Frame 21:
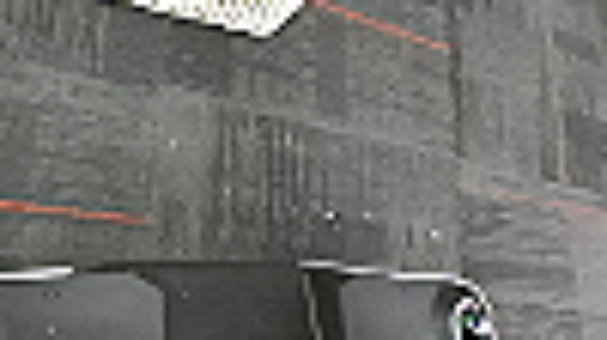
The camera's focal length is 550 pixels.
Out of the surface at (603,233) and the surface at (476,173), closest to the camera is the surface at (476,173).
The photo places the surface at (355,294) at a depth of 59 centimetres.
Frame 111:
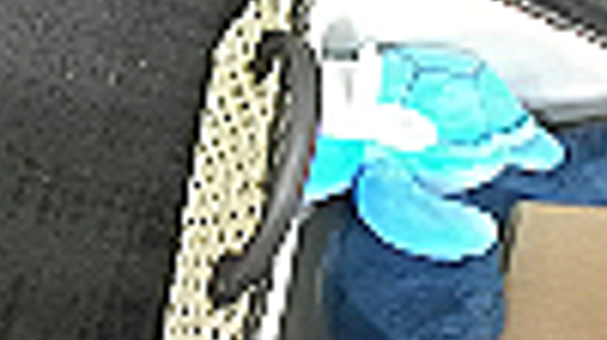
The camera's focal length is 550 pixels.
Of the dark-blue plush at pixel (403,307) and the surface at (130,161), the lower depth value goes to the dark-blue plush at pixel (403,307).
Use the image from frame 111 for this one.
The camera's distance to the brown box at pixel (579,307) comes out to 34 centimetres.
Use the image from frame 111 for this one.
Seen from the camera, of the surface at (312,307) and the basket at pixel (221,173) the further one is the surface at (312,307).
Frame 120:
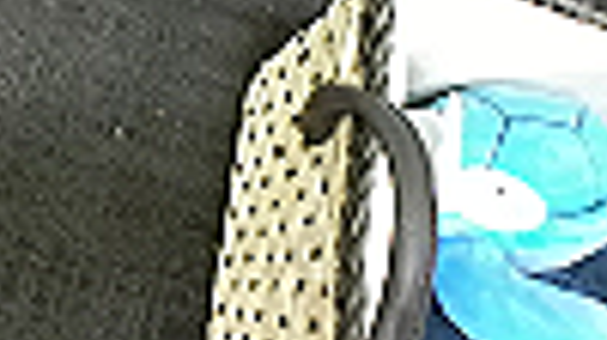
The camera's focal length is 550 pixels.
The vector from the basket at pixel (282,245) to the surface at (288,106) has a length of 8 centimetres.
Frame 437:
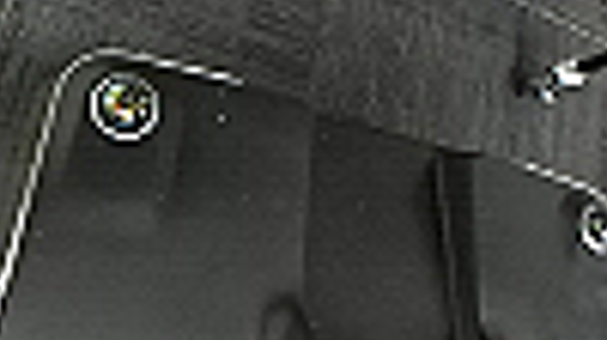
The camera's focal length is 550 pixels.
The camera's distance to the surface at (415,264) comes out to 56 centimetres.
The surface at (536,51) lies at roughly 106 centimetres from the camera.
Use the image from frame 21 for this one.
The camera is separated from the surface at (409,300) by 62 centimetres.
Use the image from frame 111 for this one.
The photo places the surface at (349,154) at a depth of 37 centimetres.
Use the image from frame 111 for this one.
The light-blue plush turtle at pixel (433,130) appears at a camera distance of 35 centimetres.
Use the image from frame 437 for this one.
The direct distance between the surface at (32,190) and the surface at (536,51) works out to 96 centimetres.
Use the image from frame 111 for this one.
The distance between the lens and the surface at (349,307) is 36 centimetres.
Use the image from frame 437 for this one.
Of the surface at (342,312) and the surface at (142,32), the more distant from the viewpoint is the surface at (142,32).
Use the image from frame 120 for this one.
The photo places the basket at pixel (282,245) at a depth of 27 centimetres.
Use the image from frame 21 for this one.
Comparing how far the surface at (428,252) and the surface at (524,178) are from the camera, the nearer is the surface at (428,252).
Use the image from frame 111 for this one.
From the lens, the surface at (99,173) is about 40 centimetres away.
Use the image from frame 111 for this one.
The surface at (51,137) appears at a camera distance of 39 centimetres.
